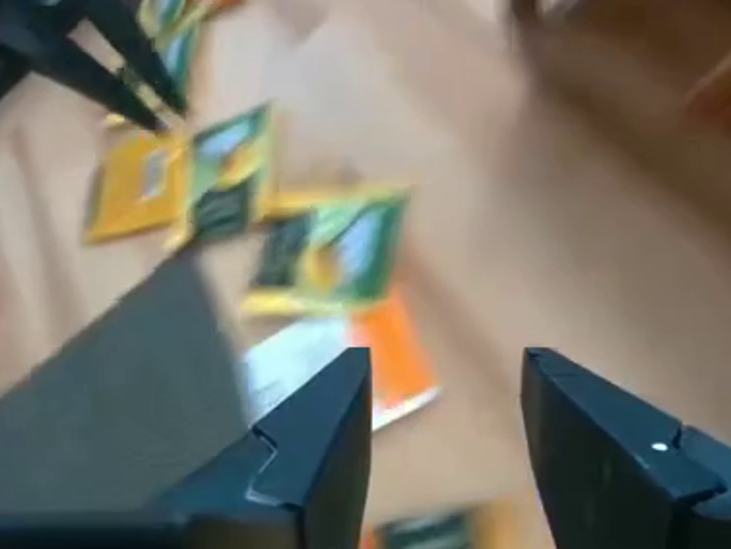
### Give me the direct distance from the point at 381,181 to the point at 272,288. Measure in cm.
The segment joining the point at 381,181 and the point at 272,288 has a length of 7.4cm.

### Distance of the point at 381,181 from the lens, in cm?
The camera is separated from the point at 381,181 by 30.3cm.

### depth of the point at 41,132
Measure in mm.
The estimated depth of the point at 41,132 from the camera is 467mm.

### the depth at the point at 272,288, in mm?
The point at 272,288 is at a depth of 312mm.

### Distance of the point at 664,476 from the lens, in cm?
The point at 664,476 appears at a camera distance of 6.3cm.

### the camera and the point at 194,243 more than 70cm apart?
No.

